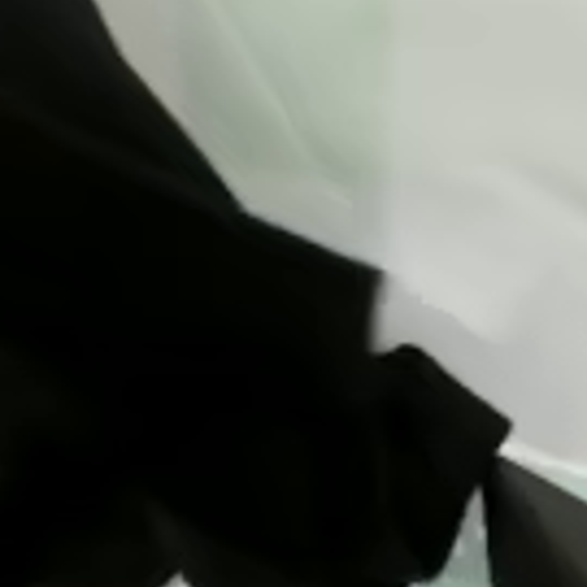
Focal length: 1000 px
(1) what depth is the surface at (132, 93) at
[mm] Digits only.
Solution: 179
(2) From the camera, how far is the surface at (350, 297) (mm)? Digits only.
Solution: 168
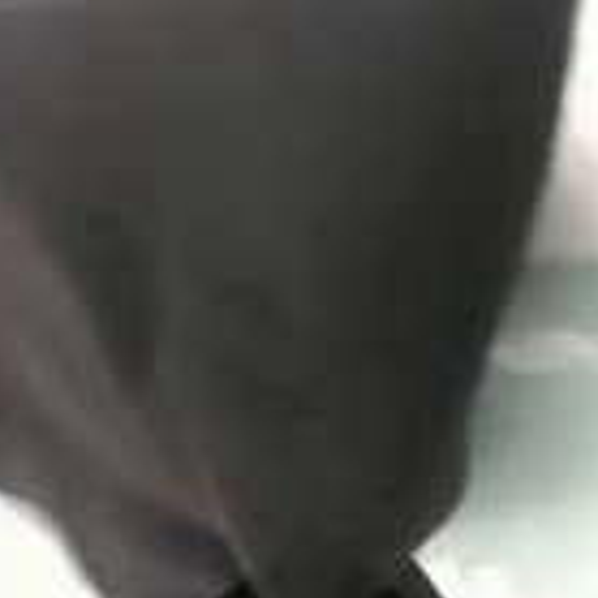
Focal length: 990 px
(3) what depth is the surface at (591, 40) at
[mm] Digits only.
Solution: 203
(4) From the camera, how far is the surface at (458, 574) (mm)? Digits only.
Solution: 251
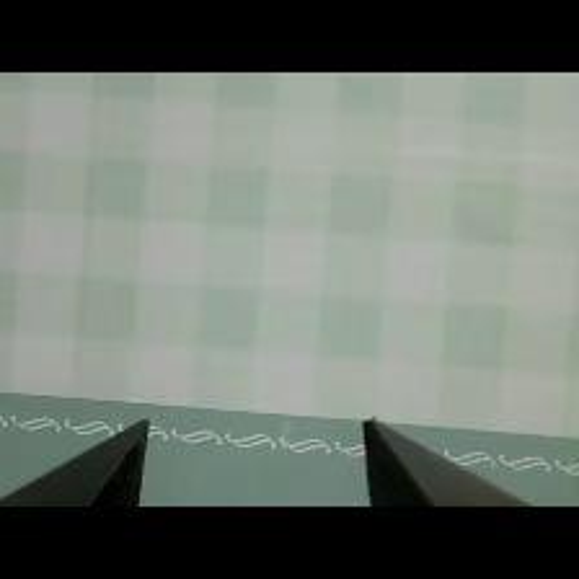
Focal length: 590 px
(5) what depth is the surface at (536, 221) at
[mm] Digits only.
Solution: 379
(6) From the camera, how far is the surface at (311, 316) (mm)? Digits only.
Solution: 382
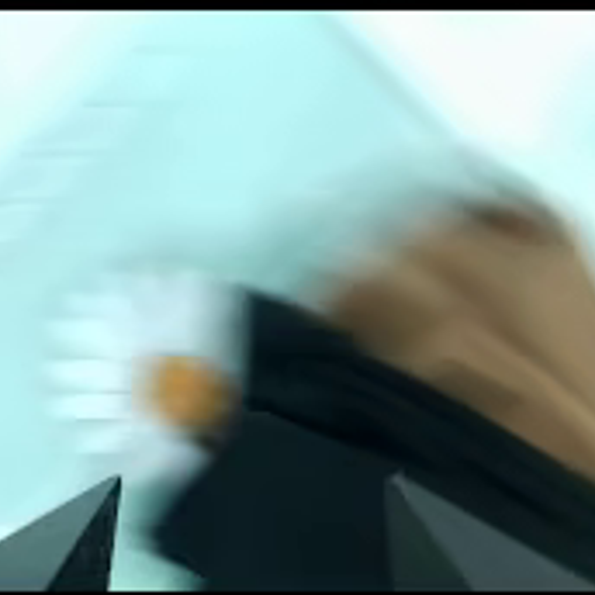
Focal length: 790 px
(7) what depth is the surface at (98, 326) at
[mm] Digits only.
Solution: 390
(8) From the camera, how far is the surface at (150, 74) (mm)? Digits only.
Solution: 377
